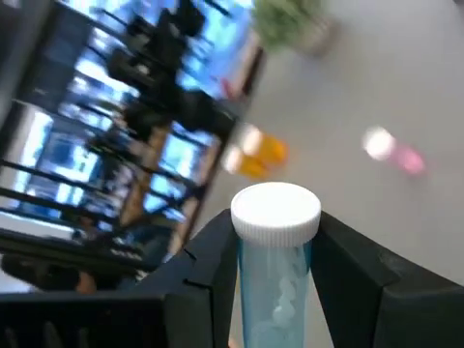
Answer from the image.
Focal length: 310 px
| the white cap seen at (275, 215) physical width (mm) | 26 |
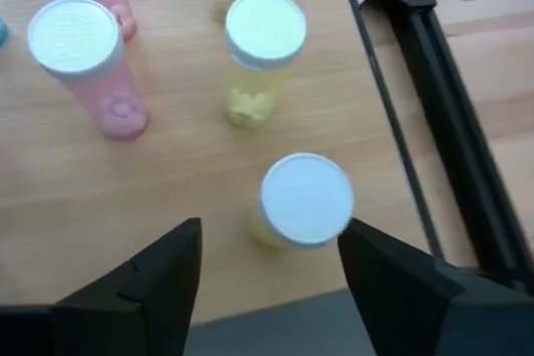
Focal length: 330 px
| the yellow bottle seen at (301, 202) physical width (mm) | 26 |
